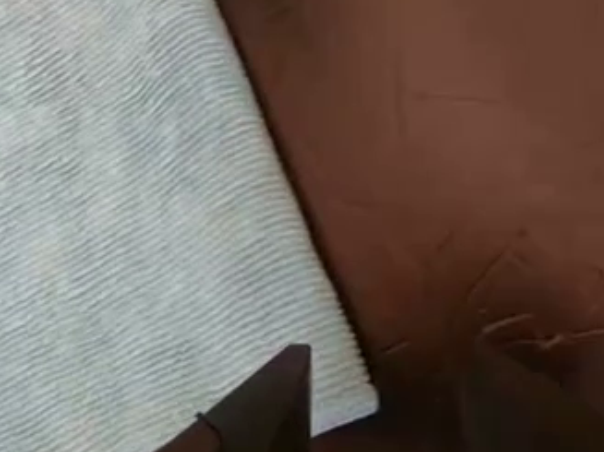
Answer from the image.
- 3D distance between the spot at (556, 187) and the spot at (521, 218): 11 millimeters
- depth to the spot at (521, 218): 136 millimeters
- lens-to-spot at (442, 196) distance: 142 millimeters
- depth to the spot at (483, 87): 143 millimeters
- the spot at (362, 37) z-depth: 153 millimeters
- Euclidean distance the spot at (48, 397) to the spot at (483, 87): 135 millimeters
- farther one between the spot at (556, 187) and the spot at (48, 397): the spot at (48, 397)
